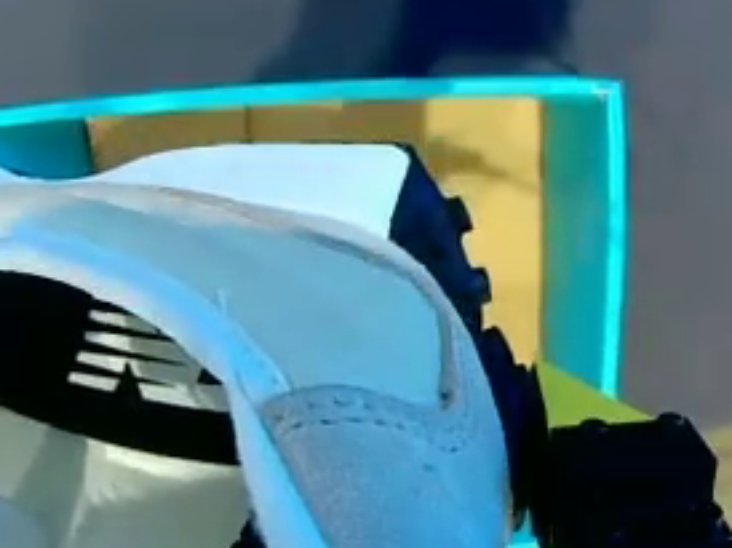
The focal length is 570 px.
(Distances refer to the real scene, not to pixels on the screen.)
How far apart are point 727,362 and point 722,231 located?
0.133m

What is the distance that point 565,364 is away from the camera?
37.2cm

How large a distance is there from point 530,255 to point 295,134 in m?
0.195

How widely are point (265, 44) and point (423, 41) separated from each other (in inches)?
4.51

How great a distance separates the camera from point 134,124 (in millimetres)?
401

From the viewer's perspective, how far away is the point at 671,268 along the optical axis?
1.360 ft

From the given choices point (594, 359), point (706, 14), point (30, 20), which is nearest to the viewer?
point (594, 359)

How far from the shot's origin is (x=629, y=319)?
0.432 m

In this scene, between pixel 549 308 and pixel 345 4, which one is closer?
pixel 345 4

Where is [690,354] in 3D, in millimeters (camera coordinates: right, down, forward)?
(279, 83, 440)

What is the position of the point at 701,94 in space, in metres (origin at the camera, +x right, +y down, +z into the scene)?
(0.257, -0.132, 0.364)

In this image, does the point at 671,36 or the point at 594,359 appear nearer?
the point at 594,359

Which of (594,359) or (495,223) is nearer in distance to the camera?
(594,359)

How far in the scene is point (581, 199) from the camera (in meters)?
0.309

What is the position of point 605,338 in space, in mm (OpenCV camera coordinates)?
(128, 39, 290)

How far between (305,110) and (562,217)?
0.193 metres

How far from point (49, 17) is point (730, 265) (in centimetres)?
61.4

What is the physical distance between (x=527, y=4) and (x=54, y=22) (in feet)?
1.253

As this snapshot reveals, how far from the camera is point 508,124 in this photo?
0.382 m

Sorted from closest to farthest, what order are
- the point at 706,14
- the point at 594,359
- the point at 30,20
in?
the point at 594,359, the point at 706,14, the point at 30,20

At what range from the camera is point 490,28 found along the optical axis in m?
0.363

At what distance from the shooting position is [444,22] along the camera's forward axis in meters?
0.364

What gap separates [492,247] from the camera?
1.354 ft
